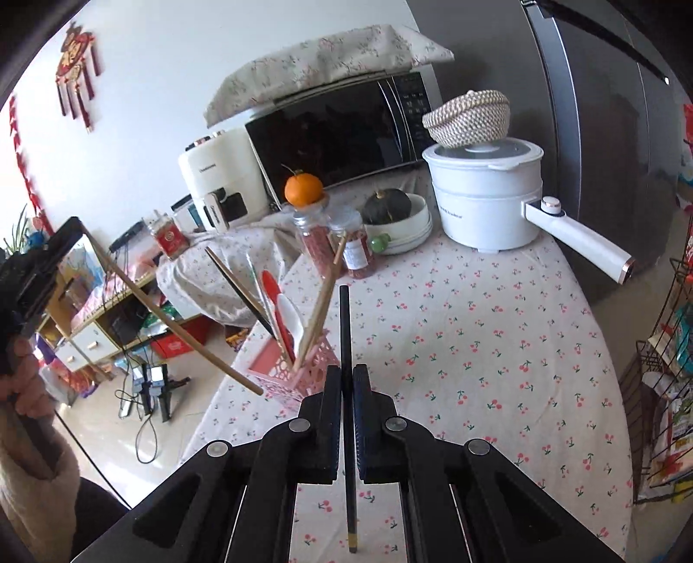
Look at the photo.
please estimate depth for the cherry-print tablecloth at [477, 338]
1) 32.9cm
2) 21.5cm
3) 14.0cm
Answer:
1)
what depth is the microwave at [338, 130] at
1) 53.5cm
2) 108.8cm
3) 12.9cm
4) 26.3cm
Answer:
1)
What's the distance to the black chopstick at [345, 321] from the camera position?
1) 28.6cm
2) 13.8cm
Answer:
2)
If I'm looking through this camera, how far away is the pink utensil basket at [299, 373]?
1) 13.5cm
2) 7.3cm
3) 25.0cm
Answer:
3)
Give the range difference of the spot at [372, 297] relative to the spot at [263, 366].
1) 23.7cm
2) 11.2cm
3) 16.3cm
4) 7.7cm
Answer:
3)
